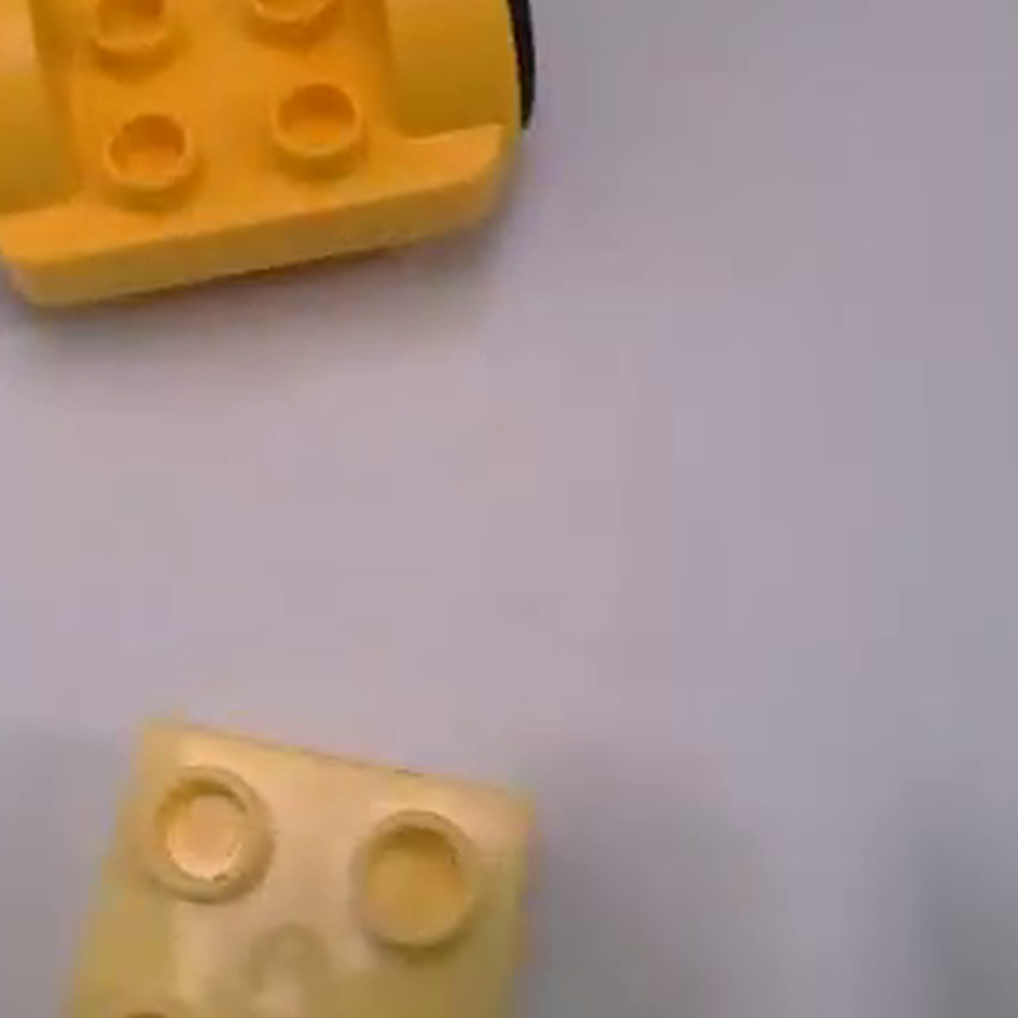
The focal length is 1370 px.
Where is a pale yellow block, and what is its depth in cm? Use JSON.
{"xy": [288, 960], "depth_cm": 10.1}
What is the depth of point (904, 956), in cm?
11.7
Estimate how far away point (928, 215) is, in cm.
14.8
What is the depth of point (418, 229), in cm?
13.6
